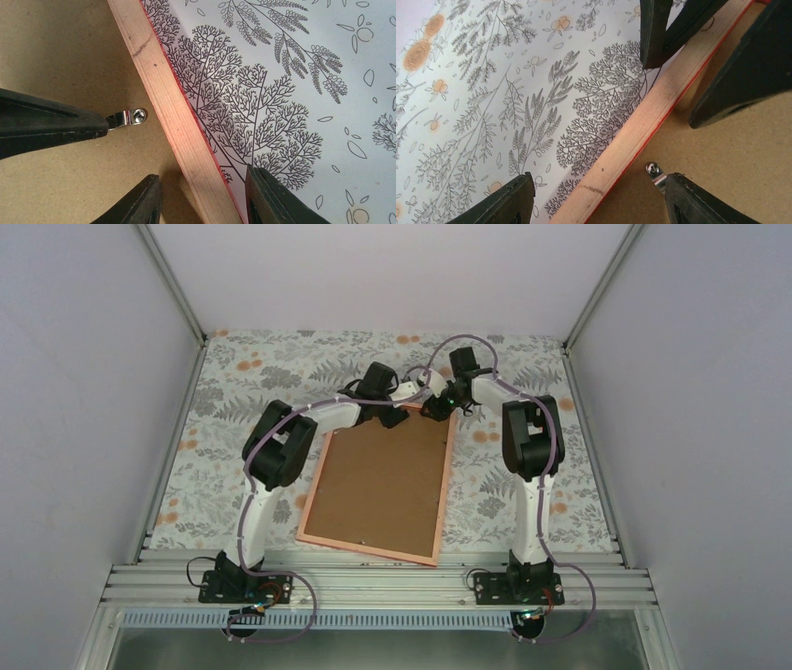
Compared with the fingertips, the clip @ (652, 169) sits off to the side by 3 centimetres to the right.
